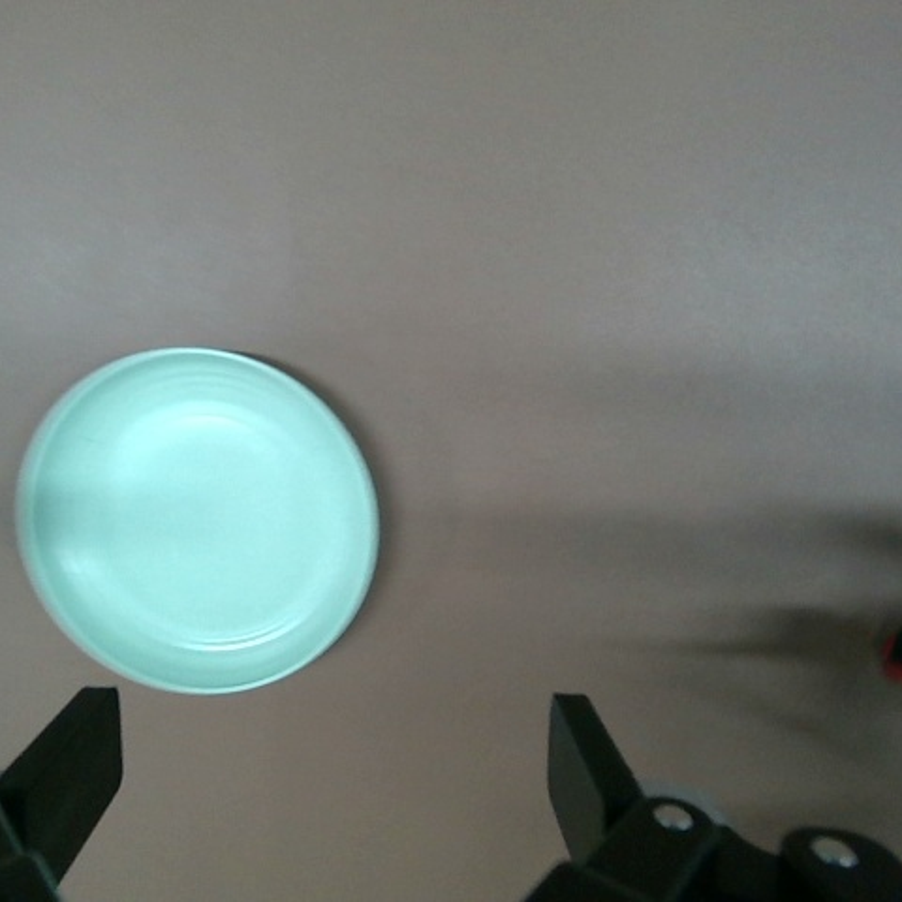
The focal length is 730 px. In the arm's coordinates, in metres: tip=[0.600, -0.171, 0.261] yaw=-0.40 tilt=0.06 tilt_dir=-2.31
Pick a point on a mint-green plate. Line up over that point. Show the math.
Mint-green plate: at (198, 521)
Spot straight below the gripper: (372, 508)
Error right in the picture ≈ -0.103 m
Error up in the picture ≈ -0.011 m
Picture right, in the arm's axes = (cos(yaw), sin(yaw)) = (cos(-0.40), sin(-0.40)) = (0.921, -0.389)
Picture up, in the arm's axes = (-sin(yaw), cos(yaw)) = (0.389, 0.921)
Move = error right · picture right + error up · picture up = -0.103 · (0.921, -0.389) + (-0.011) · (0.389, 0.921) = (-0.099, 0.030) m
Goal = tip + move = (0.600, -0.171) + (-0.099, 0.030) = (0.501, -0.141) m
Distance to move = √((-0.099)² + 0.030²) = 0.103 m
Lined up to begin with (within 0.02 m)? 0.103 ≥ 0.02, so no
